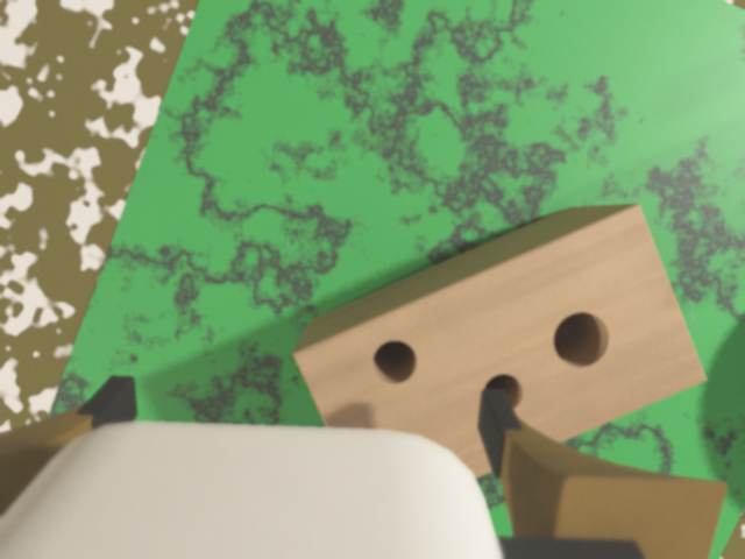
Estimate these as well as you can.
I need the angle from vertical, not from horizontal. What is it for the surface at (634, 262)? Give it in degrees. 90
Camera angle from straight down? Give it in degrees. 6
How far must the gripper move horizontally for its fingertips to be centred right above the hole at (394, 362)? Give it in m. 0.020
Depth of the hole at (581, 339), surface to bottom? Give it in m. 0.026
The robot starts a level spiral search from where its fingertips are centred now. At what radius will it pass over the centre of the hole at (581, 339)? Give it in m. 0.069
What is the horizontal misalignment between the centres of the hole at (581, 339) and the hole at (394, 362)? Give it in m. 0.049
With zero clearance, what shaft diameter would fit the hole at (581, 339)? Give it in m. 0.015
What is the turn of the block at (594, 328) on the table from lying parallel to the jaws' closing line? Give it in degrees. 26
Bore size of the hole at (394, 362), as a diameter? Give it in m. 0.012
